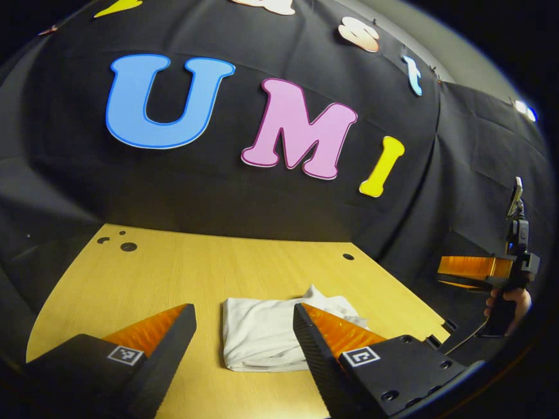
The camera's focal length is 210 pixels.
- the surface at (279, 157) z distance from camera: 45.4 cm
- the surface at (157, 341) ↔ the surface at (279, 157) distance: 44.4 cm
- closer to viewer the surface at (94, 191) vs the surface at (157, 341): The surface at (157, 341)
